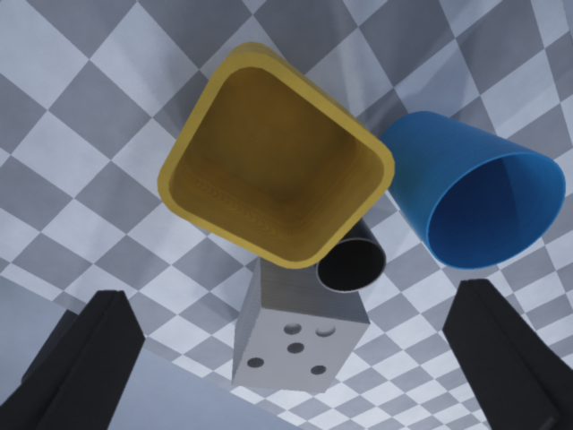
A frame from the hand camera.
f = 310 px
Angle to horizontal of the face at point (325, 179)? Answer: 90 deg
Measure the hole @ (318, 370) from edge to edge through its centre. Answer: 1.7 cm
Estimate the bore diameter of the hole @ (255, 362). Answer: 1.7 cm
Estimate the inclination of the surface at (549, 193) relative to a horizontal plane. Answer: 89 deg
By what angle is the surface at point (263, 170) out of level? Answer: 0 deg
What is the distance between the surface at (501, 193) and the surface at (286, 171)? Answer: 17.1 cm
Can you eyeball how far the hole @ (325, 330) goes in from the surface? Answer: 0.3 cm
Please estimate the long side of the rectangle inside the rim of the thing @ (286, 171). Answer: 10.8 cm
